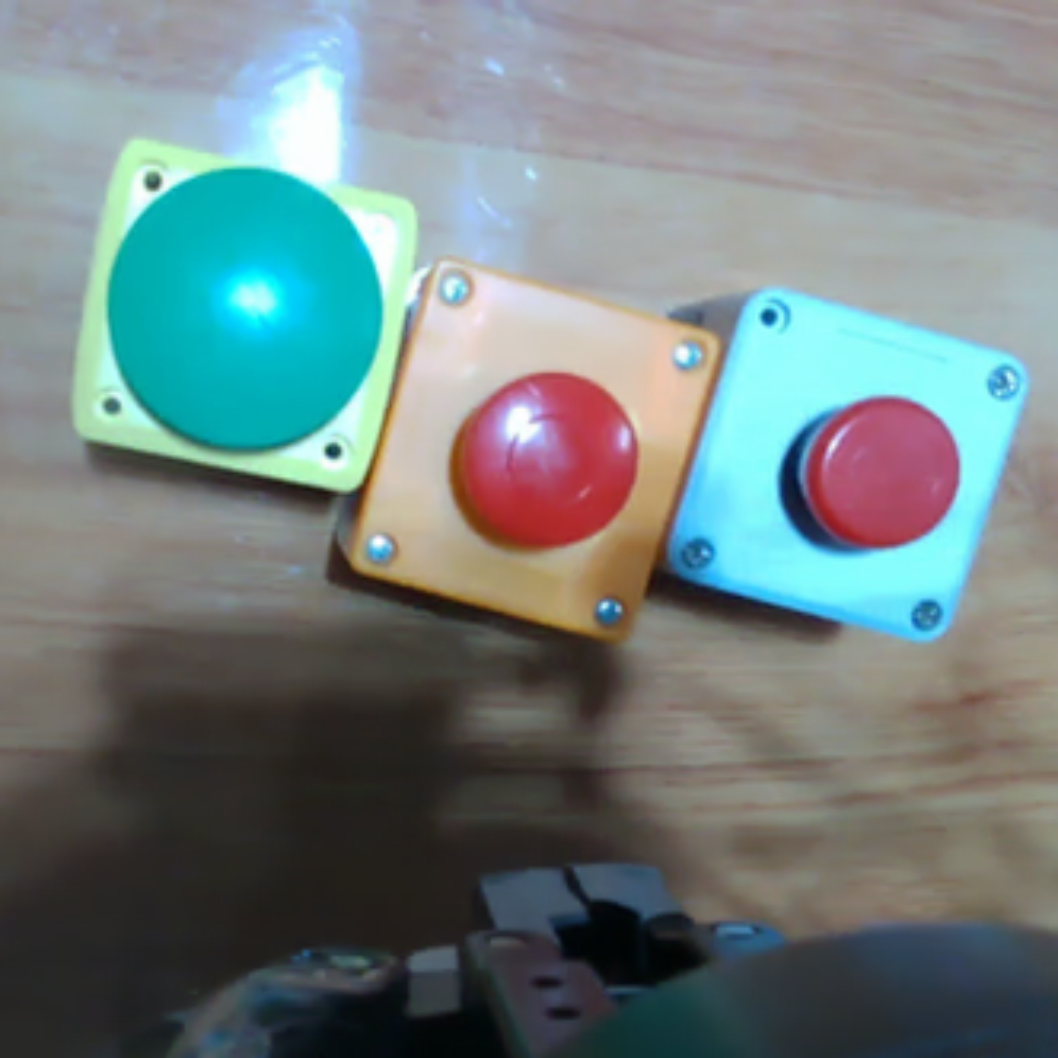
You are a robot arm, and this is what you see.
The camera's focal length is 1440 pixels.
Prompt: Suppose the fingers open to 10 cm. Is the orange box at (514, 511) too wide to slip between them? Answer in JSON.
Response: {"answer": false}

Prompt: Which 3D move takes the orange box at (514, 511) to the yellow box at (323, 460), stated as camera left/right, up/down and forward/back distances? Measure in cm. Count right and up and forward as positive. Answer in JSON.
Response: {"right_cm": -4.3, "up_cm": 1.3, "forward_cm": 1.6}

